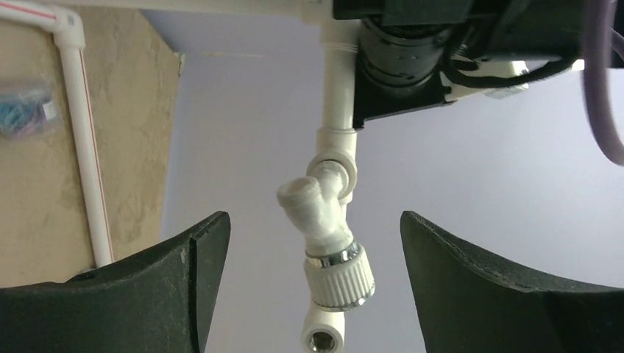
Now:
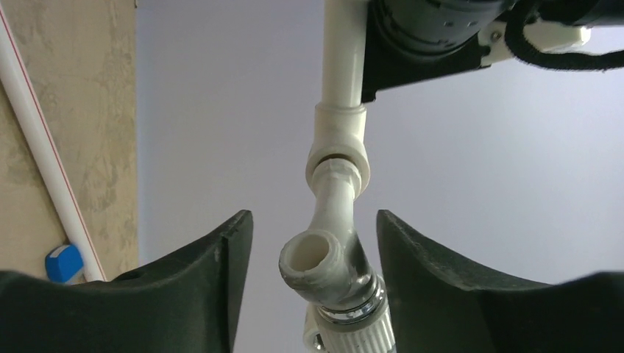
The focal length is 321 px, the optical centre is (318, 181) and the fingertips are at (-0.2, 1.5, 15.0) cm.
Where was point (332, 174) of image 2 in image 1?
[325, 170]
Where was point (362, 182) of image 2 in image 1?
[351, 182]
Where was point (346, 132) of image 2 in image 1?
[339, 146]
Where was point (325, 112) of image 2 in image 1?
[324, 132]
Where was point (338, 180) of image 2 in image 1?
[329, 173]
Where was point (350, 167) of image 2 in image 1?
[339, 167]
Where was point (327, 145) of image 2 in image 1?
[324, 153]
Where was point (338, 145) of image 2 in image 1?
[331, 152]
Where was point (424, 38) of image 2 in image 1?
[390, 72]
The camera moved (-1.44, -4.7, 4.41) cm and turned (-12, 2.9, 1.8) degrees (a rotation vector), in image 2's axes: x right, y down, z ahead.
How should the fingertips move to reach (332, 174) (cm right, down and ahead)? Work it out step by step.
Match in image 1: (325, 170)
Lens distortion: small
Without the rotation = (325, 170) rotated by (12, -2.9, -1.8) degrees = (307, 101)
Disparity in y = 101 − 174 = -73 px
Pixels from centre = 101 − 181 = -80 px
Depth = (focal length × move down − pixels from centre × move ahead) ÷ disparity = (321 × (-4.7) − (-80) × 4.41) ÷ (-73) = (-1508.7 − (-352.8)) ÷ (-73) = -1155.9 ÷ (-73) = 15.8 cm
Right of the camera = (x − centre x) × depth ÷ focal length = (332 − 318) × 15.8 ÷ 321 = 0.7 cm
Down from the camera = (y − centre y) × depth ÷ focal length = (174 − 181) × 15.8 ÷ 321 = -0.3 cm
Offset = (right, down, depth) − fingertips = (0.7, -0.3, 15.8) − (-0.2, 1.5, 15.0) = (0.9, -1.8, 0.8) cm
Would closing now pinch that exact spot? no
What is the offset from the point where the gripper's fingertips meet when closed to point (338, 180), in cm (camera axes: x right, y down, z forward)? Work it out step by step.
Match in image 1: (329, 173)
Lens distortion: small
Without the rotation = (329, 173) rotated by (12, -2.9, -1.8) degrees = (311, 104)
Disparity in y = 104 − 180 = -76 px
Pixels from centre = 104 − 181 = -77 px
Depth = (focal length × move down − pixels from centre × move ahead) ÷ disparity = (321 × (-4.7) − (-77) × 4.41) ÷ (-76) = (-1508.7 − (-339.57)) ÷ (-76) = -1169.13 ÷ (-76) = 15.4 cm
Right of the camera = (x − centre x) × depth ÷ focal length = (338 − 318) × 15.4 ÷ 321 = 1.0 cm
Down from the camera = (y − centre y) × depth ÷ focal length = (180 − 181) × 15.4 ÷ 321 = 0.0 cm
Offset = (right, down, depth) − fingertips = (1.0, 0.0, 15.4) − (-0.2, 1.5, 15.0) = (1.2, -1.5, 0.4) cm
Would closing now pinch that exact spot? no
